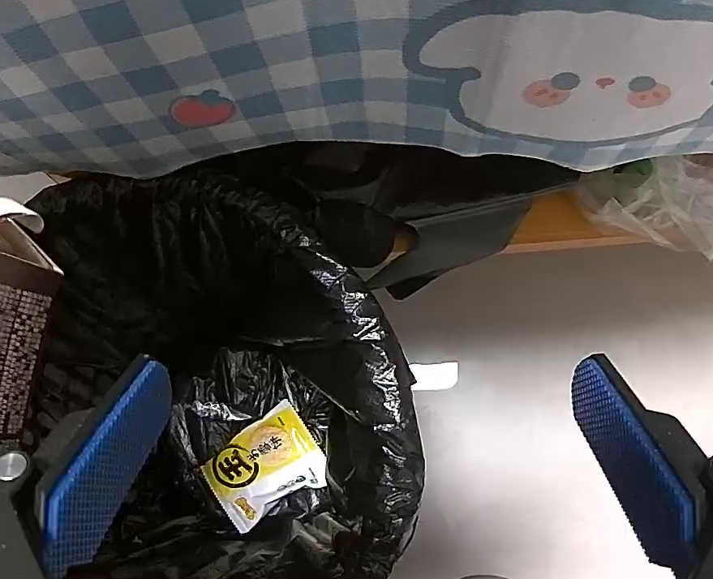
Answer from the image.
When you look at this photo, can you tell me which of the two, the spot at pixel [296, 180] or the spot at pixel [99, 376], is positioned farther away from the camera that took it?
spot at pixel [99, 376]
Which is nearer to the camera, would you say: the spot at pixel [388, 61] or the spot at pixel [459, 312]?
spot at pixel [388, 61]
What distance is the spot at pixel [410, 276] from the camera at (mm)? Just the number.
370
